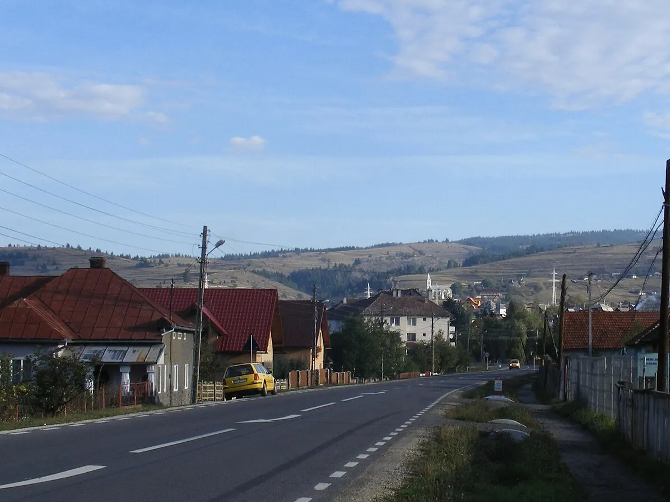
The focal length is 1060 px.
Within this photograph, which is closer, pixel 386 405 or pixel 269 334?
pixel 386 405

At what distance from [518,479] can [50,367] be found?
20.5 meters

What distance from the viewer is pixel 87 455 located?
17.3 meters

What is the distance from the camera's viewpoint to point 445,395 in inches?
2048

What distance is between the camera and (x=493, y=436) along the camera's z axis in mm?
23135

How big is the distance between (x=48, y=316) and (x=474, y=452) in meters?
33.1

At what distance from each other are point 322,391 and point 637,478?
44.3 meters

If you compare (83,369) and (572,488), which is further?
(83,369)

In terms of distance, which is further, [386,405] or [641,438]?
[386,405]

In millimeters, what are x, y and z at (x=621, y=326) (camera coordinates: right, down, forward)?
(19568, 5176, 71157)

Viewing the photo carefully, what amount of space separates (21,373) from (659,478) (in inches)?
1023

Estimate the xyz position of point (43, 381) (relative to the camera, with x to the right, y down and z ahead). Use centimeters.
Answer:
(-857, 387, 3186)

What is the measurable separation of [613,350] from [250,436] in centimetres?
4811

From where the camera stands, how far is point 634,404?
21.1 m

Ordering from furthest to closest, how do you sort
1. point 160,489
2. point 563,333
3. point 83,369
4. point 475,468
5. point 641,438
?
point 563,333 > point 83,369 > point 641,438 > point 475,468 > point 160,489

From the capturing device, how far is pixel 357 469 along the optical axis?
54.6 feet

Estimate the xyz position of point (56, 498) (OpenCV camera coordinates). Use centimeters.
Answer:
(-308, 275, 1197)

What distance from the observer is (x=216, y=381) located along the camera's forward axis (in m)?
60.8

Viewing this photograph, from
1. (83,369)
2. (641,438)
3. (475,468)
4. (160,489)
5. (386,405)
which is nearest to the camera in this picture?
(160,489)

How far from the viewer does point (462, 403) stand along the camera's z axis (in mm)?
39431

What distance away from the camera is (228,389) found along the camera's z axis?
172ft

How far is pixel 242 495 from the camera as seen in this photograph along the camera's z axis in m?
12.9

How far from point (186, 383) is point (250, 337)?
10601 millimetres
